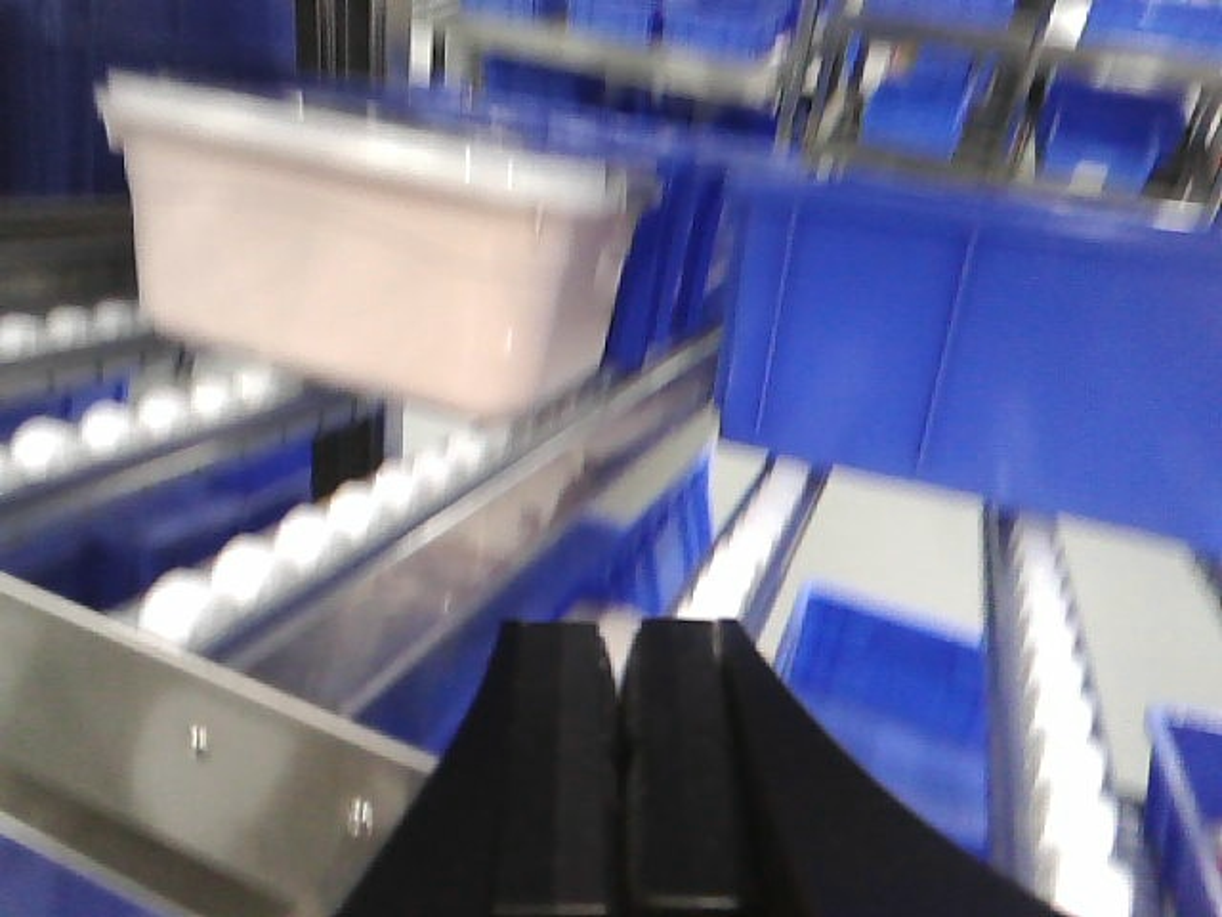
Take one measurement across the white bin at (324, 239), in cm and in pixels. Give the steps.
Actual size: about 30.1 cm
Edges: (131, 194), (612, 308)
Size in the image = sqrt((612 - 131)^2 + (308 - 194)^2) = 494 px
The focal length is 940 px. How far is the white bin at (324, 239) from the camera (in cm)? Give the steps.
Distance from the camera = focal length * actual size / size in the image = 940 * 30.1 / 494 = 57.3 cm
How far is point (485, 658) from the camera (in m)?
0.357
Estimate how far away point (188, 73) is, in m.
0.838
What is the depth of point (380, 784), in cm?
25.2
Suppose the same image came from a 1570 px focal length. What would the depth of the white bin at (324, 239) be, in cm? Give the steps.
Distance from the camera = focal length * actual size / size in the image = 1570 * 30.1 / 494 = 95.7 cm
